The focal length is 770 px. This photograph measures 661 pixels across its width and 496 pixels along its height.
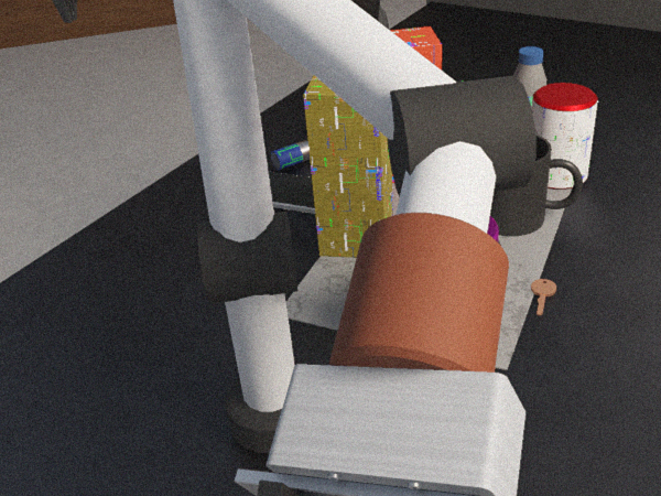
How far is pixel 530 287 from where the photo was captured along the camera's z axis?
0.778 meters

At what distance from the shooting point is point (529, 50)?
0.966m

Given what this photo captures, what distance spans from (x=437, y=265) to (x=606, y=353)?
0.436m

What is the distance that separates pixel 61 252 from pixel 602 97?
0.785 metres

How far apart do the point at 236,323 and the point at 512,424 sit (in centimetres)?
30.8

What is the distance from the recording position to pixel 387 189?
2.700 ft

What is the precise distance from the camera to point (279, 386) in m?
0.609

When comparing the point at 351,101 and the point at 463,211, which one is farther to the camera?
the point at 351,101

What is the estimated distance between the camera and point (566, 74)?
1.209 m

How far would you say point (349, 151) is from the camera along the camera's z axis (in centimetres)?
76.7

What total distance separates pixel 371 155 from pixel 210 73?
0.289 metres

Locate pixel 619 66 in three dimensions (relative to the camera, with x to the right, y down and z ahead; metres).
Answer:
(0.464, -0.291, 1.220)

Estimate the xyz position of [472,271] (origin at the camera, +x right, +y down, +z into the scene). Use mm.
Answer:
(60, 10, 324)

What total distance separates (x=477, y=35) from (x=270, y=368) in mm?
963

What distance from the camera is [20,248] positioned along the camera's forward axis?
2504mm

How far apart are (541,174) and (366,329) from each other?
1.829ft

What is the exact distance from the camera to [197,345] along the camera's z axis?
0.746m

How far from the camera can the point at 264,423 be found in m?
0.611

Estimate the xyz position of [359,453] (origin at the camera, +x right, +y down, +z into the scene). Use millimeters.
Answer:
(11, 80, 299)
